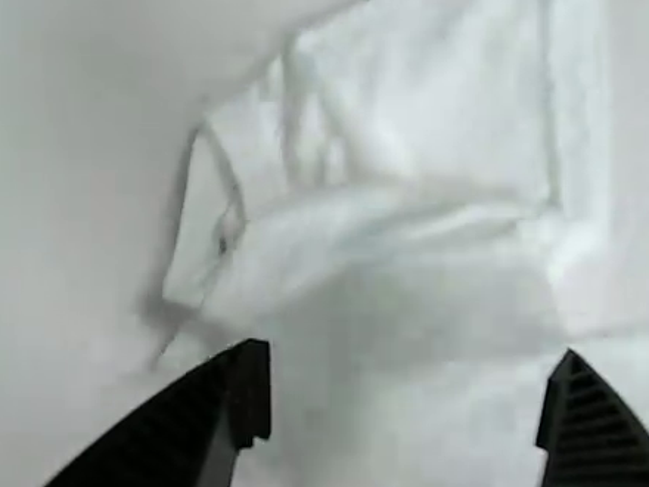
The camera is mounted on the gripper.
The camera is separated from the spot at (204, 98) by 0.289 m.
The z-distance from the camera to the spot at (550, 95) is 0.258 m.
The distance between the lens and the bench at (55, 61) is 0.301 m.
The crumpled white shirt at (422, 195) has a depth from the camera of 0.269 m.
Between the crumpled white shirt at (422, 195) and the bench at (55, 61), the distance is 0.176 m.
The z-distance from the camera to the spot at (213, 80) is 0.287 m.
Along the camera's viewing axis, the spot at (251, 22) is 0.282 m out.
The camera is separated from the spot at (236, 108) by 0.285 m.
